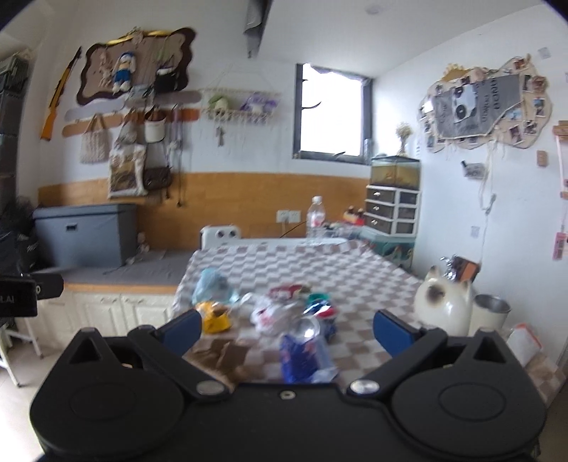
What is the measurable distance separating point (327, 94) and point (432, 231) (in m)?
1.363

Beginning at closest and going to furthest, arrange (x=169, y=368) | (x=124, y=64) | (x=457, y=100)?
(x=169, y=368) < (x=457, y=100) < (x=124, y=64)

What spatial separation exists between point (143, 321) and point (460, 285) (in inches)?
59.12

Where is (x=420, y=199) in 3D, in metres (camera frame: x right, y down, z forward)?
(0.827, -0.301, 1.519)

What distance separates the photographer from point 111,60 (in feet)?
4.308

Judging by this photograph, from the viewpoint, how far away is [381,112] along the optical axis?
1.857m

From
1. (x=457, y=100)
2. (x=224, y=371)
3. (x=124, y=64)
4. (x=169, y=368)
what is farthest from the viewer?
(x=124, y=64)

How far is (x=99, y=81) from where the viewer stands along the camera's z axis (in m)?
1.345

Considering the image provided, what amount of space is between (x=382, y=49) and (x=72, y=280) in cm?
246.7

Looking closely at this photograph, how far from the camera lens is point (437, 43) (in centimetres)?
109.7

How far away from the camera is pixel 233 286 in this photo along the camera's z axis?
0.717 metres

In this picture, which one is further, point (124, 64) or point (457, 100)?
point (124, 64)

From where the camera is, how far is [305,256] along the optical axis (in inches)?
40.03

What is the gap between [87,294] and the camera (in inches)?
46.52

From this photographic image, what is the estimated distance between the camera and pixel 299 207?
6.407 ft

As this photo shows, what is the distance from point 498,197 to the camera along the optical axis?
93.2cm

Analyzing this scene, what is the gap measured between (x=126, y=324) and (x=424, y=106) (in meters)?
2.265

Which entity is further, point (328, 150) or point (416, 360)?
point (328, 150)

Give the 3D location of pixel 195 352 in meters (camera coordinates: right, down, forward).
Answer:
(-0.155, 0.173, 0.387)

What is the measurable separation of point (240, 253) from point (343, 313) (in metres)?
0.565

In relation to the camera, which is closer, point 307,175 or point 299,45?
point 299,45

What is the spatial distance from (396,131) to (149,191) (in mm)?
1715

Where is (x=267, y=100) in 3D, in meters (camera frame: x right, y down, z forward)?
(-0.163, -1.040, 1.673)
